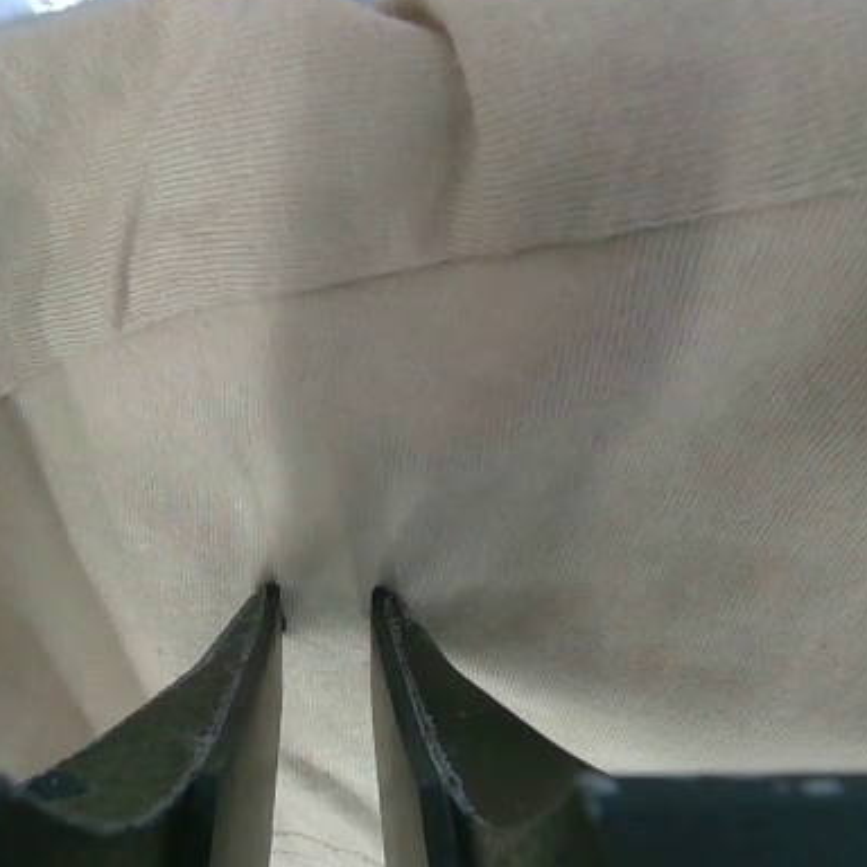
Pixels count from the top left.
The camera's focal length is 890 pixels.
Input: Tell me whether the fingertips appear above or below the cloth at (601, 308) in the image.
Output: below
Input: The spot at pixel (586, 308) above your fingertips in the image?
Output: yes
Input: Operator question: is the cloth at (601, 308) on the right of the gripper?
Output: yes
